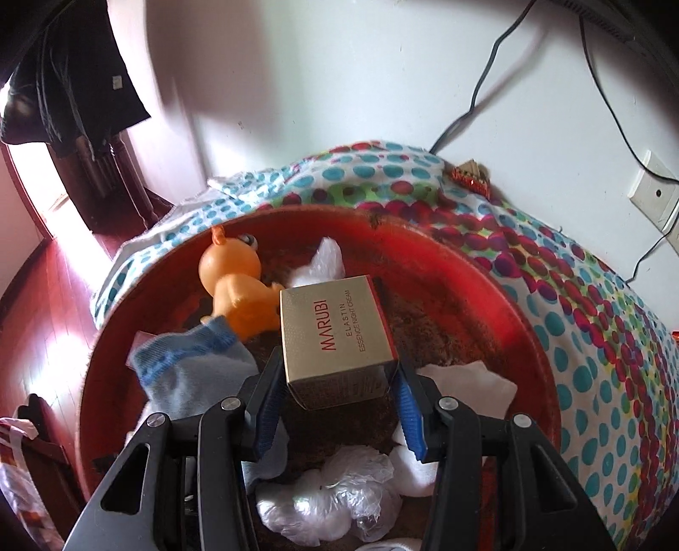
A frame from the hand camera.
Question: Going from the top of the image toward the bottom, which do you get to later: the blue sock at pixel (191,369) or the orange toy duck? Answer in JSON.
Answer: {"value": "the blue sock"}

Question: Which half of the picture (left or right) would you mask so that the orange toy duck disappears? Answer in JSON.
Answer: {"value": "left"}

